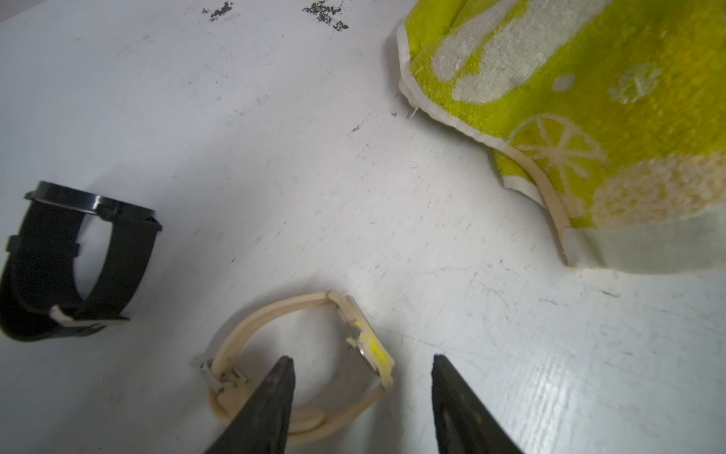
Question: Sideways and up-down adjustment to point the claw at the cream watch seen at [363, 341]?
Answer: Right: 0.1 cm and up: 1.4 cm.

